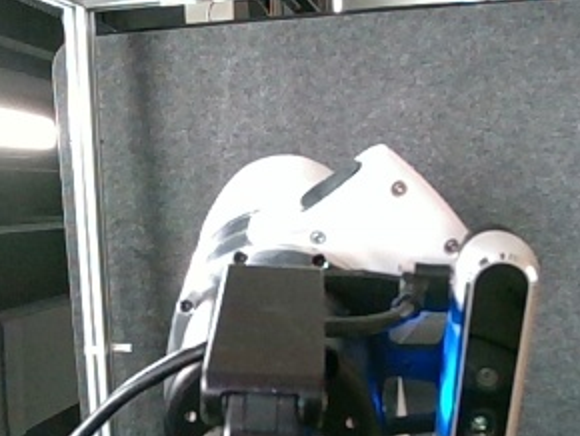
The camera depth at point x=83, y=185 is 1.41m.
Between point x=563, y=329 and point x=507, y=329, the one more in the foreground is point x=507, y=329.
The distance separating point x=71, y=191 and point x=173, y=277 is roughly 0.25m.
